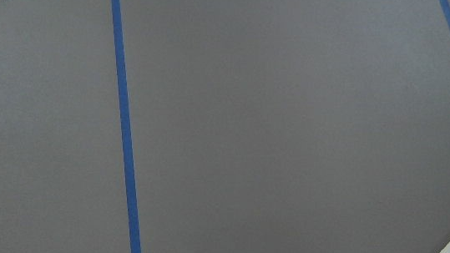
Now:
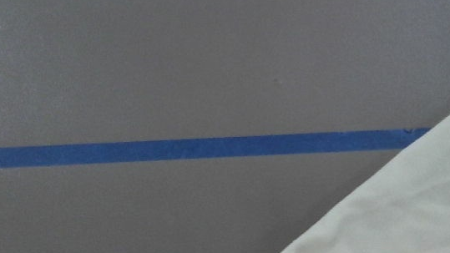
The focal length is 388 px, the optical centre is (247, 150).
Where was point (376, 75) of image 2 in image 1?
[390, 246]
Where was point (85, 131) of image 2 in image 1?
out of view
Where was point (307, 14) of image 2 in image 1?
[352, 214]
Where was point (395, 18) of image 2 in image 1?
[395, 212]
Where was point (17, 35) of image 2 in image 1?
[207, 243]
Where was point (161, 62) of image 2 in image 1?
[284, 250]
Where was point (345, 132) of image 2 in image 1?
out of view
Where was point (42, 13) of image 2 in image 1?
[217, 228]
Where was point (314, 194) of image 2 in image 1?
out of view
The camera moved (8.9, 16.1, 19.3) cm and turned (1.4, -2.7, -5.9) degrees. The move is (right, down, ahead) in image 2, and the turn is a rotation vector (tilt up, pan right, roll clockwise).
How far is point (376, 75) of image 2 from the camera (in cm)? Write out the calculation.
In image 1: (390, 246)
Lens distortion: small
Corrected for the turn = (390, 246) rotated by (-1.4, 2.7, 5.9) degrees = (401, 274)
Shift in y = 274 - 75 = 199 px
Pixels from centre = 274 - 150 = 124 px
Depth = (focal length * move down - pixels from centre * move ahead) / shift = (388 * 16.1 - 124 * 19.3) / 199 = (6246.8 - 2393.2) / 199 = 3853.6 / 199 = 19.4 cm
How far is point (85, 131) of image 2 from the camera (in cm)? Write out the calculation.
In image 1: out of view, so can't triangulate
Estimated depth ~ 18.6 cm
